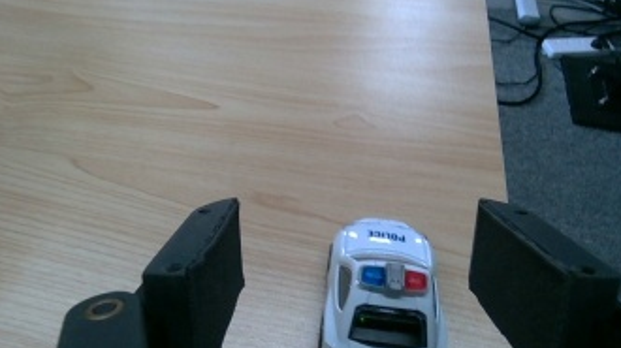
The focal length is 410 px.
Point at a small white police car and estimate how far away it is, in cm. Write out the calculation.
Pixel: (384, 333)
Edge pixels: (327, 303), (443, 317)
Span in pixels = sqrt((443 - 327)^2 + (317 - 303)^2) = 117 px
Real span: about 3.8 cm
Distance from the camera = focal length * real span / span in pixels = 410 * 3.8 / 117 = 13.3 cm
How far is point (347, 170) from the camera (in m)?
0.199
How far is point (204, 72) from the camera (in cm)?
23.5
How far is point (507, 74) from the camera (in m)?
1.260
